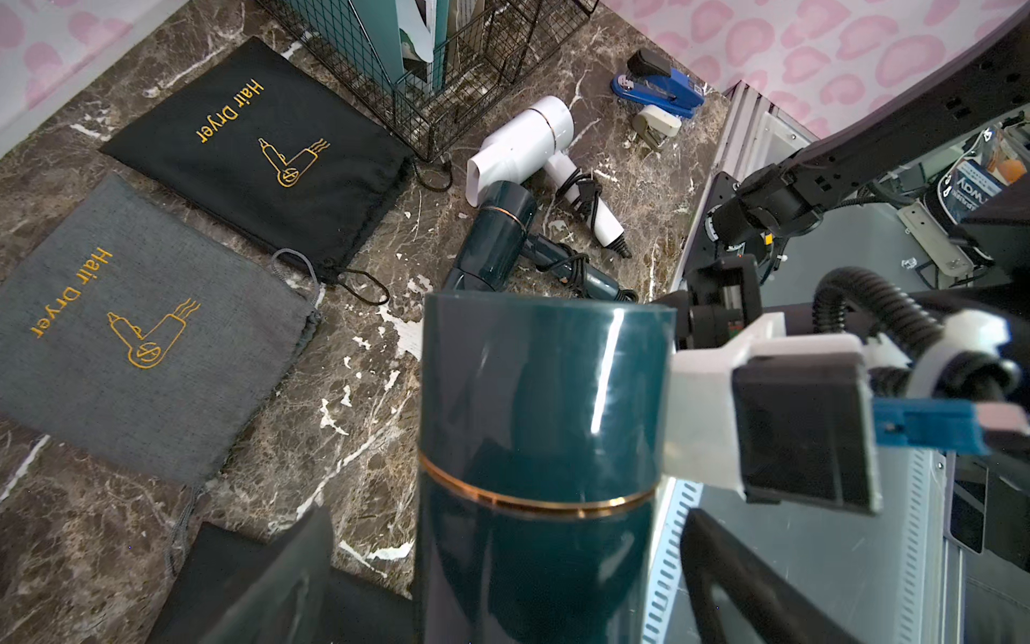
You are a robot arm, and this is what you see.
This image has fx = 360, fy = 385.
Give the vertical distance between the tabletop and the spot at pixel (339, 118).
1.7 cm
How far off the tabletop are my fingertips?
31.7 cm
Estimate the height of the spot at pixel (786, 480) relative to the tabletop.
34.8 cm
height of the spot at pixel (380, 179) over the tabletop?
2.4 cm
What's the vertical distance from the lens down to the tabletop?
41.8 cm
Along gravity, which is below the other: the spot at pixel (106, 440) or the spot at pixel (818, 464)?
The spot at pixel (106, 440)
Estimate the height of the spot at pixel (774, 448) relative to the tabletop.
34.8 cm
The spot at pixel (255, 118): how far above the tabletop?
1.9 cm
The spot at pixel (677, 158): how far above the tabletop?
0.0 cm
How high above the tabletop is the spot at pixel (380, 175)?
2.6 cm
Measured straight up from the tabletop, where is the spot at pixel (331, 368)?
0.0 cm
